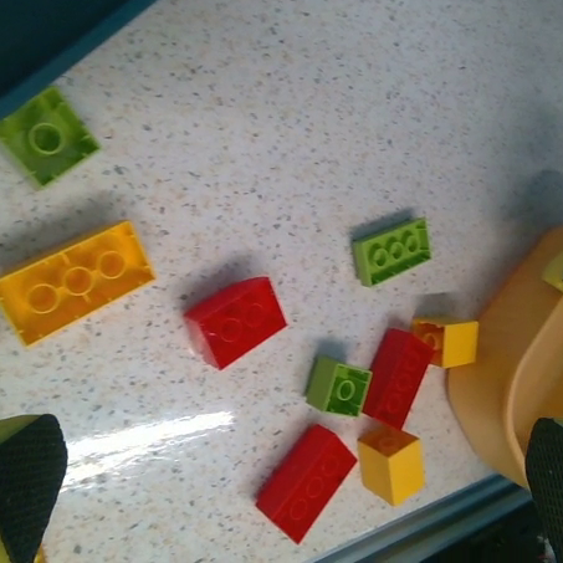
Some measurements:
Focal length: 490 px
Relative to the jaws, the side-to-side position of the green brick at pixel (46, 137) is 0.10 m left.
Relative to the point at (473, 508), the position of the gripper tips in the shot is higher.
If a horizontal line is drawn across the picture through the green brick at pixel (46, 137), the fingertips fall below it.
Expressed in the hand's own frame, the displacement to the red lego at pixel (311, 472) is 0.01 m right, 0.18 m down and 0.14 m forward.
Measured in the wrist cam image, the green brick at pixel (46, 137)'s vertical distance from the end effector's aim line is 0.03 m up.
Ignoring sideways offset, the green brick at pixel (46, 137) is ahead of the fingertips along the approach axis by 0.13 m.
